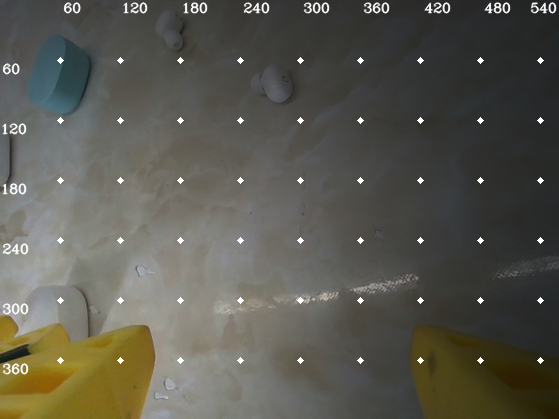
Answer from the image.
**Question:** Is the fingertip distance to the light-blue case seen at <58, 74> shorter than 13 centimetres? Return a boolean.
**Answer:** False

